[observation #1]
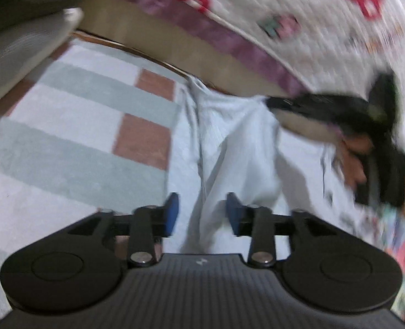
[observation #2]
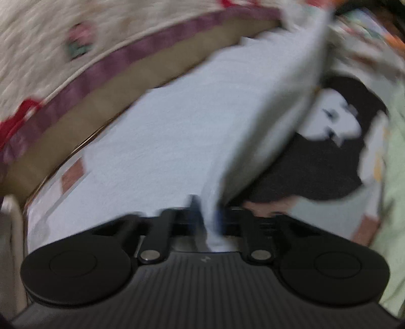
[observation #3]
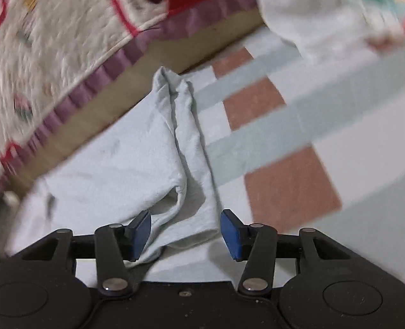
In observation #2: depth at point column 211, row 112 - 27.1cm
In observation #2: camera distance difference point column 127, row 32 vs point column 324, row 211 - 15.6cm
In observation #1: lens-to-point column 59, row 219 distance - 14.1cm
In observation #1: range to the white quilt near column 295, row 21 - 29.6cm
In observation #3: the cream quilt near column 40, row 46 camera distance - 35.8cm
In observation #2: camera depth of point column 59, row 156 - 34.0cm
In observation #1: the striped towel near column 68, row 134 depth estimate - 18.7cm
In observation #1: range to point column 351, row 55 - 34.2cm
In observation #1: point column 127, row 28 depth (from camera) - 31.1cm
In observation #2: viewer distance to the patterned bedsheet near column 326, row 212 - 14.1cm
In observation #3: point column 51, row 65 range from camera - 39.2cm
